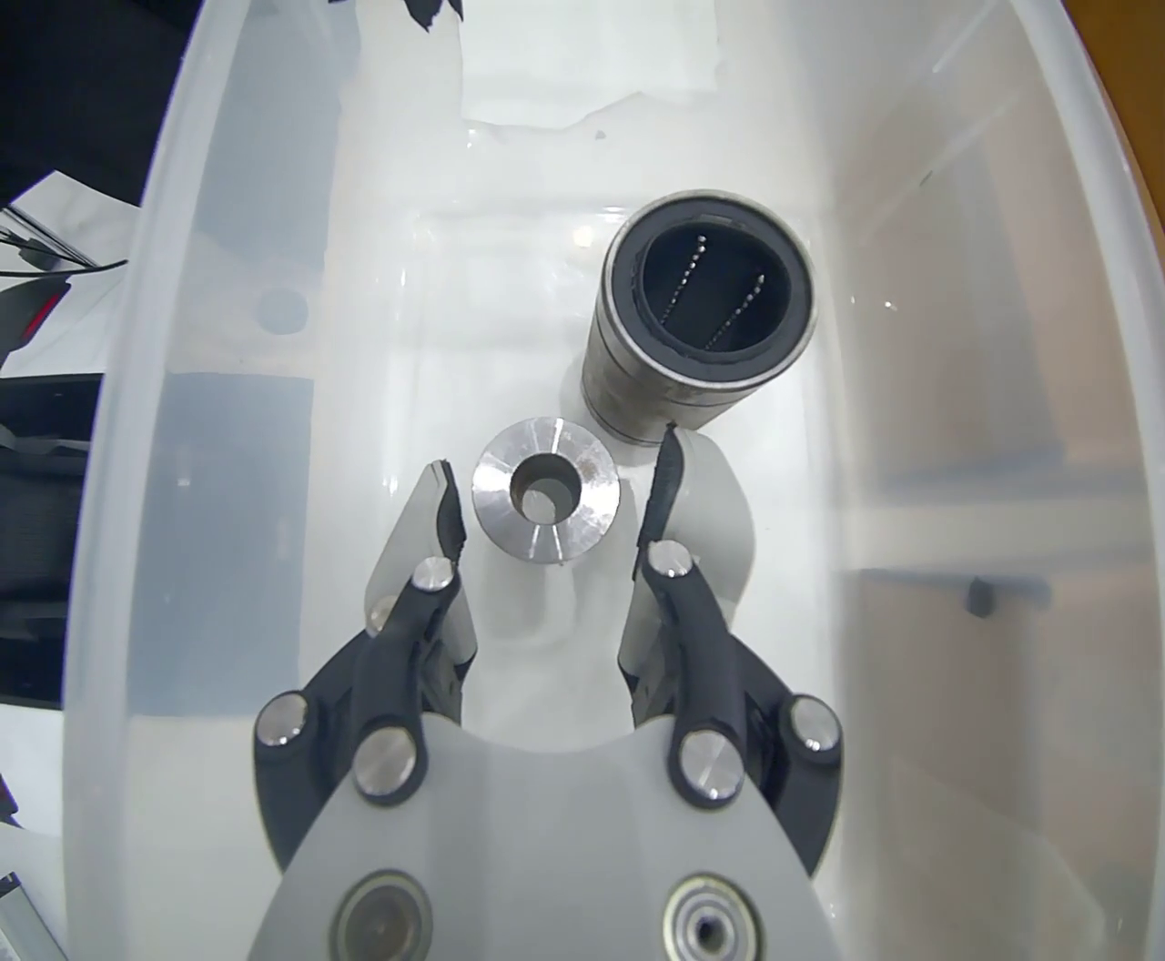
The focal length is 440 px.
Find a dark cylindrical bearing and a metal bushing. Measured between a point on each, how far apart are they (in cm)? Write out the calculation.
Dark cylindrical bearing: pixel (705, 291), depth ≈ 11.9 cm
Metal bushing: pixel (543, 479), depth ≈ 12.2 cm
Offset across the image ≈ 6.9 cm
Depth offset = 12.2 − 11.9 = 0.3 cm
Distance = √(offset across the image² + depth offset²) = √(6.9² + 0.3²) = 6.9 cm
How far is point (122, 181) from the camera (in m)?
0.35
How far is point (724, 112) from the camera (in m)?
0.19
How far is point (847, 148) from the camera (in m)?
0.15
